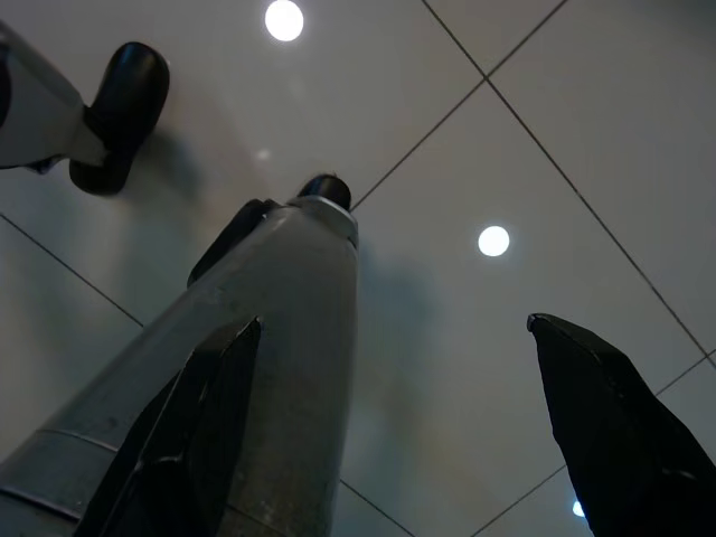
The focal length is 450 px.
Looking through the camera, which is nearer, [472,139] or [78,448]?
[78,448]

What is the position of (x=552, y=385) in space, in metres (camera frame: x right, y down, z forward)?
(0.044, 0.028, 0.104)

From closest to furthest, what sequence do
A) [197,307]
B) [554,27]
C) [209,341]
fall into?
[209,341] < [197,307] < [554,27]

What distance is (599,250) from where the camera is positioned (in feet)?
2.059

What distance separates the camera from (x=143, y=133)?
0.560m

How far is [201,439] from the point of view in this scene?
75 millimetres

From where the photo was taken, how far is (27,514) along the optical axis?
0.087 m

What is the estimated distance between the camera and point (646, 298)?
64.7 centimetres

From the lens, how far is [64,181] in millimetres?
583

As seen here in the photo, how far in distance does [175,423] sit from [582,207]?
0.642 metres

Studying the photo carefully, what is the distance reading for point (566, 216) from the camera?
0.615m

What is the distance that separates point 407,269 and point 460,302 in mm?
91

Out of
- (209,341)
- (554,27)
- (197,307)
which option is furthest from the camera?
(554,27)

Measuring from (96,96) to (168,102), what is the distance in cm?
7.9

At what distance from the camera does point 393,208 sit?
609 mm

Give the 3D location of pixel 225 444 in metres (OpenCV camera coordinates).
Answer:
(-0.026, 0.035, 0.087)

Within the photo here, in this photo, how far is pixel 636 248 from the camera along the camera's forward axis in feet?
2.062

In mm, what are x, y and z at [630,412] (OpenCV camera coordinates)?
(45, 25, 75)

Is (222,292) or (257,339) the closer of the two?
(257,339)

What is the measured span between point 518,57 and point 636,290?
1.194 feet

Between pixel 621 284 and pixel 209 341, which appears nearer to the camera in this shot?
pixel 209 341

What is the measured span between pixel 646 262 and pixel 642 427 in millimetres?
666

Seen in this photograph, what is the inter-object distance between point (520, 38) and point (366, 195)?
269 millimetres
